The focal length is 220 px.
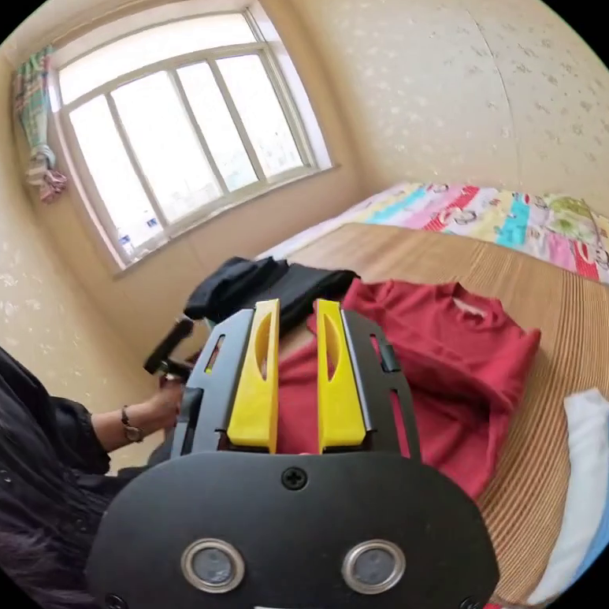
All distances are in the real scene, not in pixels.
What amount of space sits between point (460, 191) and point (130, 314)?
2.67 meters

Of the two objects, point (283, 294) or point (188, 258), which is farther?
point (188, 258)

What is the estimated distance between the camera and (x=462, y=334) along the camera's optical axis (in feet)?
1.58

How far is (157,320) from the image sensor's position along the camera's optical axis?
156.6 cm

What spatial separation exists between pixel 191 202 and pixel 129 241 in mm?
587

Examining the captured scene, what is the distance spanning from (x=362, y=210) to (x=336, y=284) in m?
0.99

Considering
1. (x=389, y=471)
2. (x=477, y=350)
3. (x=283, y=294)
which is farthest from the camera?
(x=283, y=294)

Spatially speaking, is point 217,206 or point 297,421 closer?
point 297,421

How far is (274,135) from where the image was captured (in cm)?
168.1

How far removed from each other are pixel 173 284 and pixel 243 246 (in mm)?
640

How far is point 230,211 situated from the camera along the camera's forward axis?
63.11 inches

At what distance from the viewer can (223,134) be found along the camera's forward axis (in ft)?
4.78

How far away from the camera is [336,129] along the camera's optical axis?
1718 mm

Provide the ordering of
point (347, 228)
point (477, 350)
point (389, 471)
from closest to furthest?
point (389, 471)
point (477, 350)
point (347, 228)

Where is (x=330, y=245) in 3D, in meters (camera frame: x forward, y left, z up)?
(1.173, -0.142, 0.321)

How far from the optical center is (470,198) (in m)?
1.11

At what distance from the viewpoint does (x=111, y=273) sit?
1276mm

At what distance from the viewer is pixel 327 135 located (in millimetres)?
1705

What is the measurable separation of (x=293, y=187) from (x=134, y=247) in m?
1.41

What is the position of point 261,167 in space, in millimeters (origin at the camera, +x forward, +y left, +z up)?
(1725, 367, 1219)

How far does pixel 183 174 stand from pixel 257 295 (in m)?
1.37

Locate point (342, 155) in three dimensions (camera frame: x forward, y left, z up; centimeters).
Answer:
(185.0, -37.9, 143.9)

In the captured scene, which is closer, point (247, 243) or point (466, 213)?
point (466, 213)
